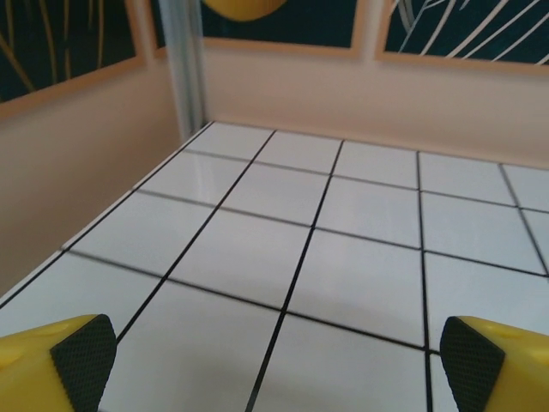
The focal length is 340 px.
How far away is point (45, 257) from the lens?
1.049 ft

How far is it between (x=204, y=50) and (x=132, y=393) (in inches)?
17.96

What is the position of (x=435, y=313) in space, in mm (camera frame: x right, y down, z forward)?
(119, 78, 248)

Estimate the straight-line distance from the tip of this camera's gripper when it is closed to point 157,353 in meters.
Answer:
0.161

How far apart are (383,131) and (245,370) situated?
38.8cm

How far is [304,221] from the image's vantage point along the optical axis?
333mm

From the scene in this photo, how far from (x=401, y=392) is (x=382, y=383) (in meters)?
0.011

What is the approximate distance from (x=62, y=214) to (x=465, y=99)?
48.8cm

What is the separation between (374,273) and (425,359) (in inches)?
3.01

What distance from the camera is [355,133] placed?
500 millimetres

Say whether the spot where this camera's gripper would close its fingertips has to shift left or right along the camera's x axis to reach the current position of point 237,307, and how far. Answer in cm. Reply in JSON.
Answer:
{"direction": "left", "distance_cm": 2.8}

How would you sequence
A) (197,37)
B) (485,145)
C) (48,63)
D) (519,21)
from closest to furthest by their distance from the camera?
(48,63) < (519,21) < (485,145) < (197,37)

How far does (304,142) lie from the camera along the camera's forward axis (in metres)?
0.474

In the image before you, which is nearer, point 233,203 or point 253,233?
point 253,233

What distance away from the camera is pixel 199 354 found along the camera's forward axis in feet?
0.725

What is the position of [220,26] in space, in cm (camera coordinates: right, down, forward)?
(-7.3, -25.6, 47.5)

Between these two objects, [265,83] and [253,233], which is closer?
[253,233]

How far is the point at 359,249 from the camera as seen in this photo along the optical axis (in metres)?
0.302

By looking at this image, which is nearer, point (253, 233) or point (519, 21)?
point (253, 233)

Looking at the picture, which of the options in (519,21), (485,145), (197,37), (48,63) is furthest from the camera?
(197,37)

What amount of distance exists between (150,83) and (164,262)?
272 mm

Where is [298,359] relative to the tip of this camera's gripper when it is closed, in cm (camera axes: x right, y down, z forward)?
(1.5, 6.4, 12.5)

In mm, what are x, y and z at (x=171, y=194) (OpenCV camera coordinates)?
(-110, -15, 368)

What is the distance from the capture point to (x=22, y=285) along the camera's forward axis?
26.6 centimetres

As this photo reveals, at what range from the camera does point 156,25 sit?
0.443 meters

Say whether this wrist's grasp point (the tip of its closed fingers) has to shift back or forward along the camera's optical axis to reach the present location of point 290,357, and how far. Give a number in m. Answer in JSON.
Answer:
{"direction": "forward", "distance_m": 0.126}

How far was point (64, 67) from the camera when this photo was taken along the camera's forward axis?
1.078 feet
